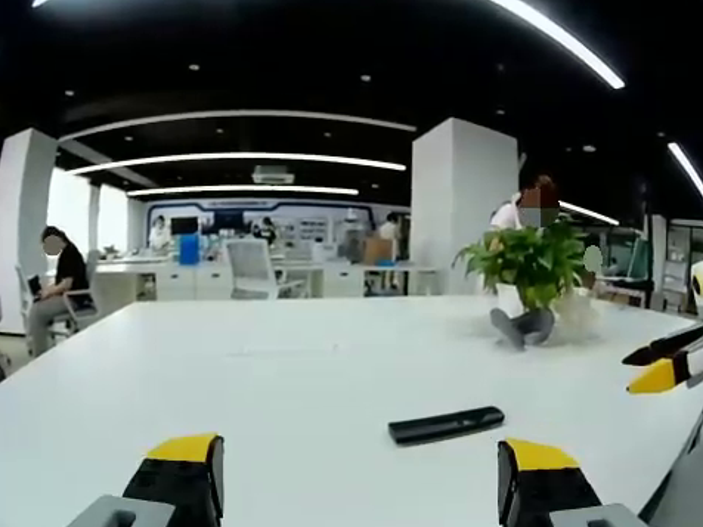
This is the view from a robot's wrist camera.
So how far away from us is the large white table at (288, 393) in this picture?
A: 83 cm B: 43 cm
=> B
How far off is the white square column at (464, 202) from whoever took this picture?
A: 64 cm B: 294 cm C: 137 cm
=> B
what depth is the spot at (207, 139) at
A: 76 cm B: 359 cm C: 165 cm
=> B
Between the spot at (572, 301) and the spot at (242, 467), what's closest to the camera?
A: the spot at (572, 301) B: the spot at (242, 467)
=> B
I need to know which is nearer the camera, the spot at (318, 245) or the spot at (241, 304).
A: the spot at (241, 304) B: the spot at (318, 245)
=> A
